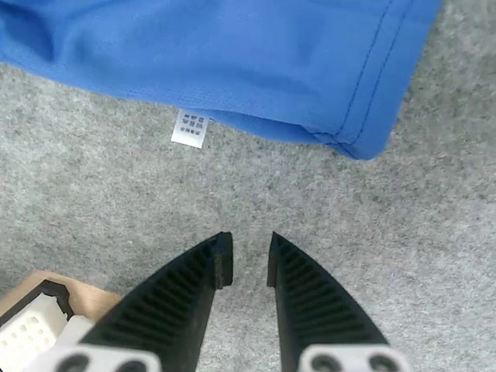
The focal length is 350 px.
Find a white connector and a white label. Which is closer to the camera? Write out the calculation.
White connector: at (28, 325), depth: about 21.7 cm
White label: at (189, 128), depth: about 14.9 cm
Compare the depths: 14.9 < 21.7
Closer to the camera: white label
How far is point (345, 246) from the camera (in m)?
0.201
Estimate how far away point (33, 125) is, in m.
0.180
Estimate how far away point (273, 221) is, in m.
0.196
